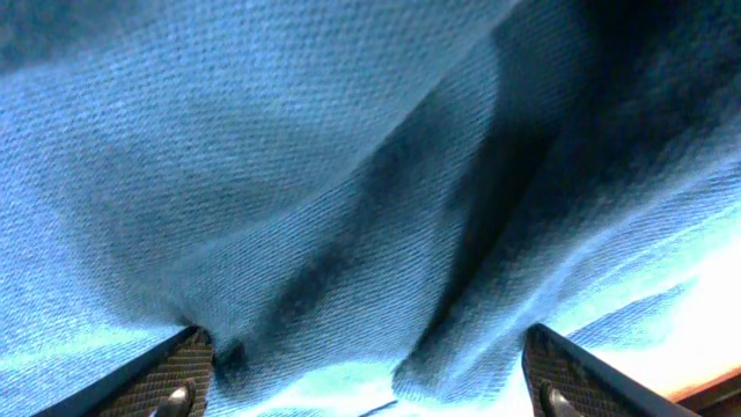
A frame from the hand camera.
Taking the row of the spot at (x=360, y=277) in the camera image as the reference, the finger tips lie below it.
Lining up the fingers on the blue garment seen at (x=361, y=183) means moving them 0.001 metres to the left and 0.044 metres up.
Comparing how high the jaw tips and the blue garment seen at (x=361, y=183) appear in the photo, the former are lower.
